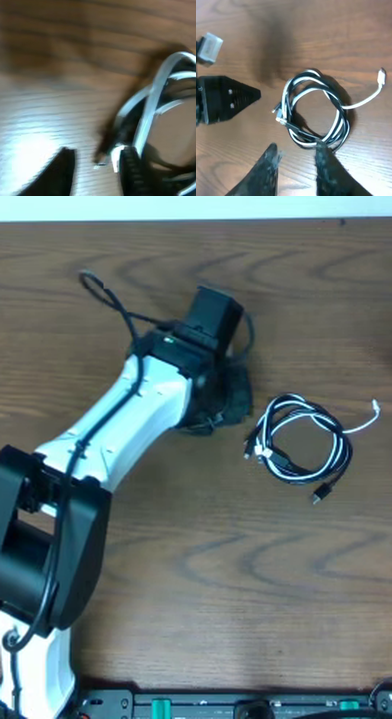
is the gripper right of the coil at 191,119 Nope.
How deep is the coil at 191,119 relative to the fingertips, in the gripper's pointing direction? 3.3 in.
